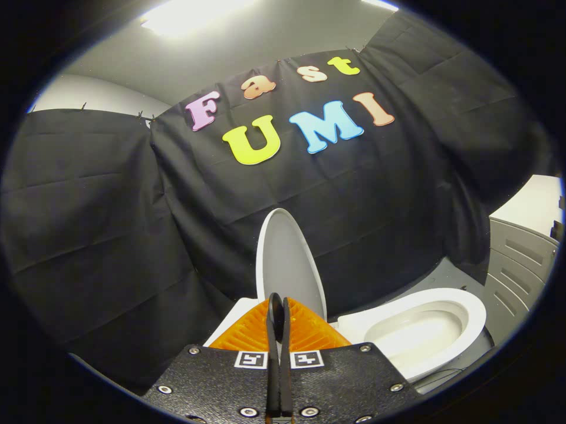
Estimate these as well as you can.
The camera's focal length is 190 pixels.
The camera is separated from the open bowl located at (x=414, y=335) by 31.1 cm.
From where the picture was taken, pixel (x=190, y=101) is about 102.9 cm away.
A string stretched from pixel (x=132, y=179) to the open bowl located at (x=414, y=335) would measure 144.3 cm.
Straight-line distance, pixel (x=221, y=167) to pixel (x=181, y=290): 79.3 cm.
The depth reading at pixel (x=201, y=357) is 6.0 cm.
